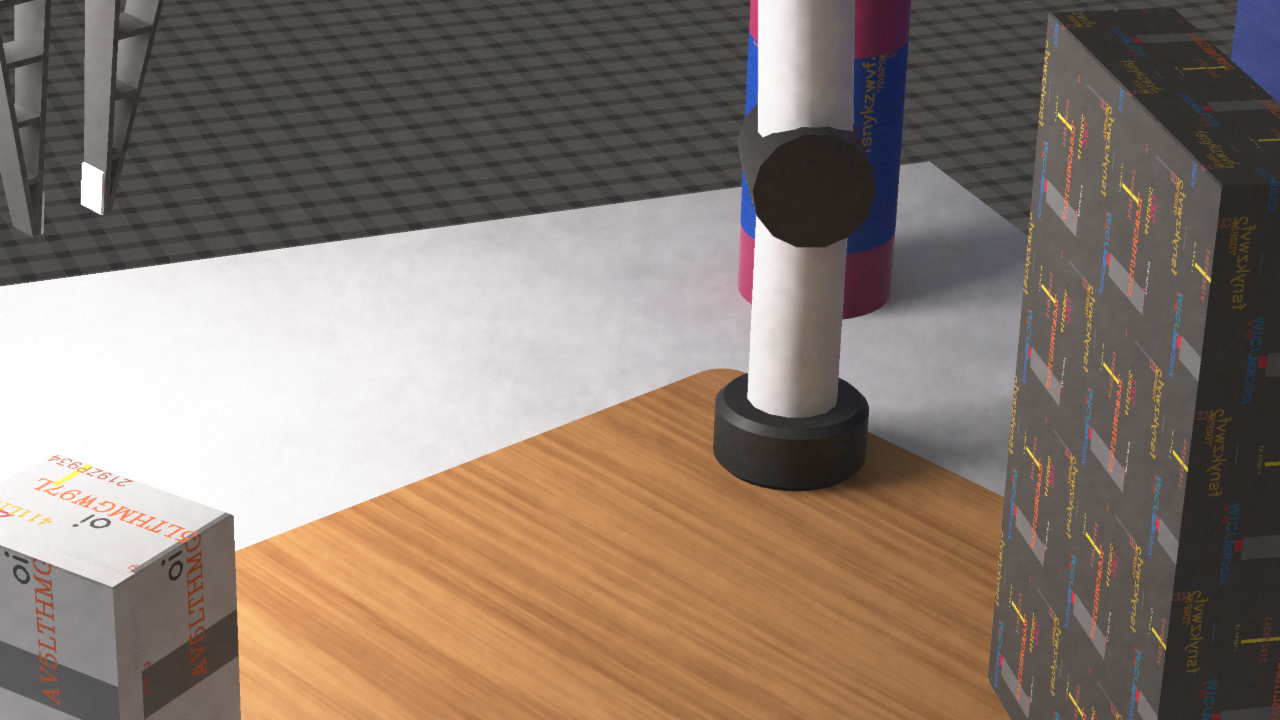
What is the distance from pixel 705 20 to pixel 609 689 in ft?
10.835

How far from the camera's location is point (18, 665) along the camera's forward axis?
3.610ft

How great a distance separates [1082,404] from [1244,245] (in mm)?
157

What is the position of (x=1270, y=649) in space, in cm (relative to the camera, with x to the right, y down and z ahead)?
(23.7, 10.9, 112.1)

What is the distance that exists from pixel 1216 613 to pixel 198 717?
0.383m

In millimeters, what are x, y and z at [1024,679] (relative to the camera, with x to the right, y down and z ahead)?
(165, 137, 1278)

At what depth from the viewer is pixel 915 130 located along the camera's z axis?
4.153 meters

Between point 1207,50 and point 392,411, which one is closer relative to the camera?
point 1207,50

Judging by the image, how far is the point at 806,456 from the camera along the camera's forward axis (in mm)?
1474

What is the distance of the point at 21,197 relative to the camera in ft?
4.579

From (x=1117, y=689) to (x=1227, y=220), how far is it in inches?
8.64

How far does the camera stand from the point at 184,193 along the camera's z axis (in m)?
3.874

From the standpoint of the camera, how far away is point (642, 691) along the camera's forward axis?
1314 mm

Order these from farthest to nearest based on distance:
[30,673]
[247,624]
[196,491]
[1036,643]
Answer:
1. [196,491]
2. [247,624]
3. [1036,643]
4. [30,673]

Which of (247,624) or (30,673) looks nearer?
(30,673)

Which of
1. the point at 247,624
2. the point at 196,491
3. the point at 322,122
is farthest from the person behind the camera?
the point at 322,122

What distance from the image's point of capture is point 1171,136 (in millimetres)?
1075

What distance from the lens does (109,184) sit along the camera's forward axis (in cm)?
143.2

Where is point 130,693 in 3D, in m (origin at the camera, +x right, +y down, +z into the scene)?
(-0.185, 0.121, 1.081)

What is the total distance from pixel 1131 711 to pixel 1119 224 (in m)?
0.188

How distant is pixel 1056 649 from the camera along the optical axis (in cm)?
123.4

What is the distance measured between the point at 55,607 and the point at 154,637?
0.037 m

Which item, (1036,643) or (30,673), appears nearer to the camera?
(30,673)
